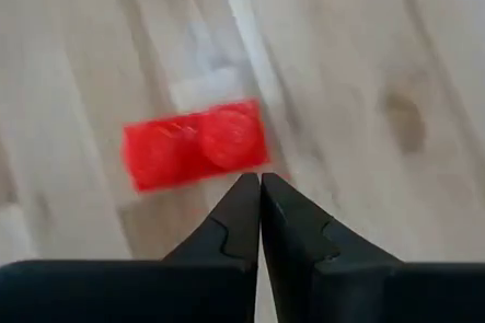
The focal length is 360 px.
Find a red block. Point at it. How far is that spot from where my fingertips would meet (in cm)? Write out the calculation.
Where the fingertips would meet: at (261, 190), depth ≈ 11.0 cm
Red block: at (186, 148), depth ≈ 17.3 cm
Ahead = object depth - fingertip depth = 17.3 - 11.0 = 6.3 cm
Right of the fingertips ≈ -3.1 cm
Down from the fingertips ≈ -1.0 cm
Distance = √(ahead² + right² + down²) = √(6.3² + (-3.1)² + (-1.0)²) = 7.1 cm
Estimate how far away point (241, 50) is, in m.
0.18
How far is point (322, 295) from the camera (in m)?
0.06
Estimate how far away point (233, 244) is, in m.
0.06
